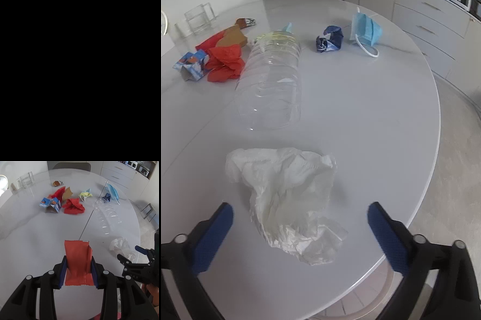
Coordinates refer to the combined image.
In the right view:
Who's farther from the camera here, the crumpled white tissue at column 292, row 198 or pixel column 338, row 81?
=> My answer is pixel column 338, row 81.
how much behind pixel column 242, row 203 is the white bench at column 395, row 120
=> Roughly 3.9 cm farther from the camera.
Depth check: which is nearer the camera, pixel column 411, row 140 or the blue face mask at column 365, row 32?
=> Pixel column 411, row 140 is closer.
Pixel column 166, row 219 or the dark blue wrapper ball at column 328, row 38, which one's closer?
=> I'd say pixel column 166, row 219.
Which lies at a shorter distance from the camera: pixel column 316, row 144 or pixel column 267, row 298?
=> Looks like pixel column 267, row 298.
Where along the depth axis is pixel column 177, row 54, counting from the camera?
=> Pixel column 177, row 54 sits about 30.8 cm away.
